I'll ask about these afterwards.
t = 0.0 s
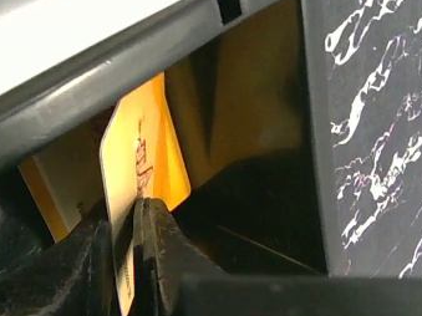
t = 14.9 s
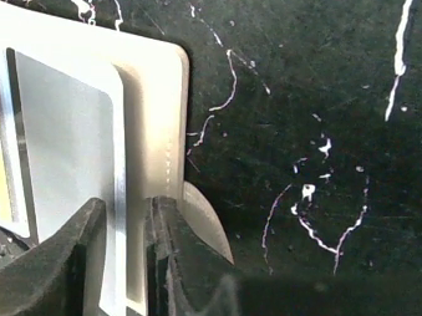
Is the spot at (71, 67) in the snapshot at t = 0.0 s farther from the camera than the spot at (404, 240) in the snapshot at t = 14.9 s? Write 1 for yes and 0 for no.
0
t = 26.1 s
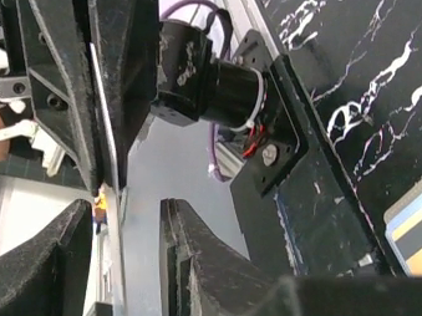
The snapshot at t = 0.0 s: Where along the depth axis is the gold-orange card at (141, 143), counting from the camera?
14.4cm
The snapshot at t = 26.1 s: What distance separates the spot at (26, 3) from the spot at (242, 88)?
28.8cm
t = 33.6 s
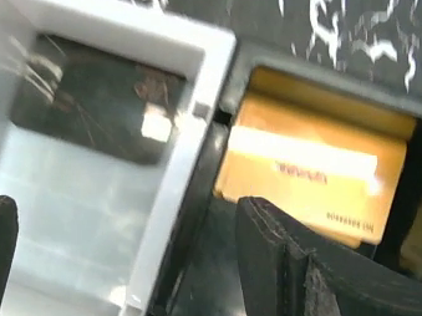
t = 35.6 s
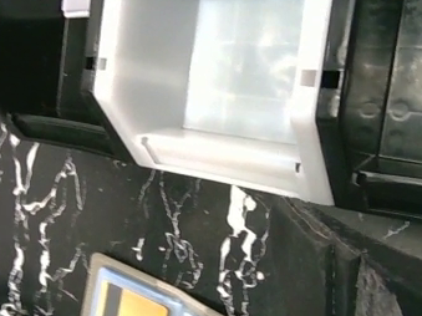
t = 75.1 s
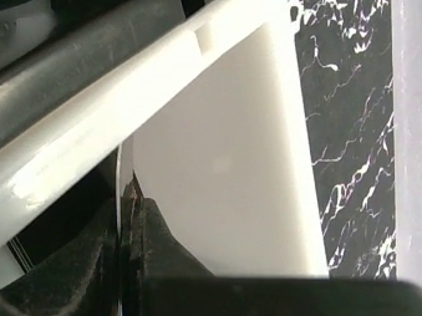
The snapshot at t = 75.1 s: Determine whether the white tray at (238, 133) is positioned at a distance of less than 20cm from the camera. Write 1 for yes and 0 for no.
1
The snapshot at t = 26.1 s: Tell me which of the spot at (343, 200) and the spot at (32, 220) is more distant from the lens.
The spot at (32, 220)
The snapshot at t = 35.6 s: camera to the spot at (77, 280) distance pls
37.4cm
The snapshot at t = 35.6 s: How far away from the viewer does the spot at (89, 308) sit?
35.7cm
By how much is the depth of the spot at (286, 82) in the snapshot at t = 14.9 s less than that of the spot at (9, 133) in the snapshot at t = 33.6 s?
15.7cm
